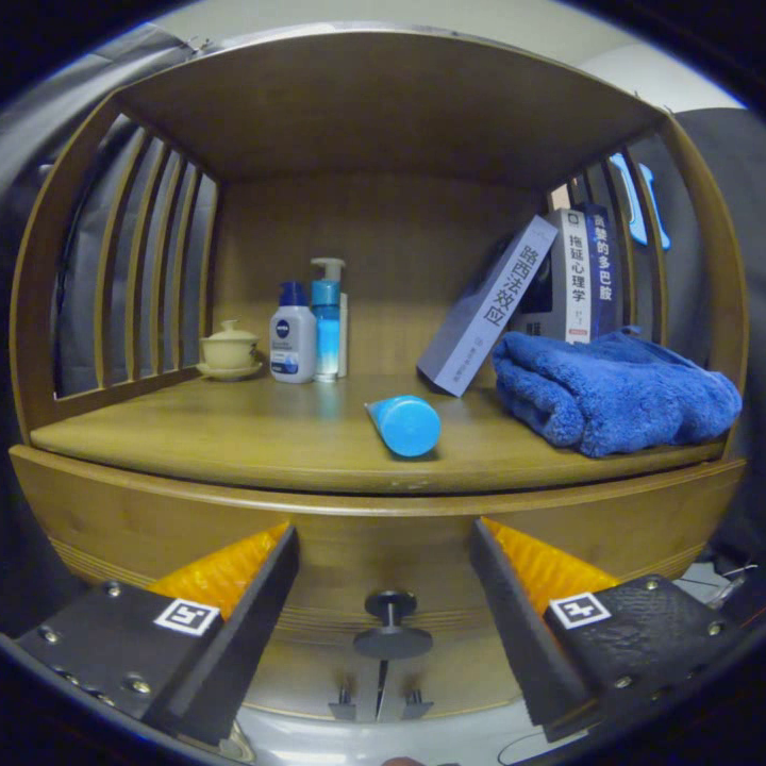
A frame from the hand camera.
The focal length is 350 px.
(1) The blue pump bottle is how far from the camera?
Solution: 17.0 inches
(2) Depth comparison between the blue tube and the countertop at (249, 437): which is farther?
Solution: the countertop
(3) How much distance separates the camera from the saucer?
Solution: 16.3 inches
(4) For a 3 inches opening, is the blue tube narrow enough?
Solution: yep
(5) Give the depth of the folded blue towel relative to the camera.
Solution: 6.7 inches
